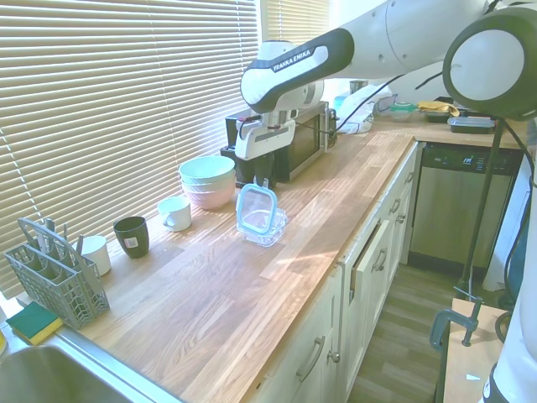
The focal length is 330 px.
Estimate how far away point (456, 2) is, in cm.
38.5
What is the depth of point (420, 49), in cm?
43.8
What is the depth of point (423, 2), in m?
0.408
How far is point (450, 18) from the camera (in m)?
0.396
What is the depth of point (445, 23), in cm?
40.1
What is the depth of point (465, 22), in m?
0.392
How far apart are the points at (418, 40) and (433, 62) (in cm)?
5.0
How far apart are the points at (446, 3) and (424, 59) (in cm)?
7.2
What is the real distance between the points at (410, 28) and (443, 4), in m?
0.043
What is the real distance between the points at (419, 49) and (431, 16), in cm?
4.2
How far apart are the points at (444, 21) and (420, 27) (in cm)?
2.7
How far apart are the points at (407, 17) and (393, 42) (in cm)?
3.3
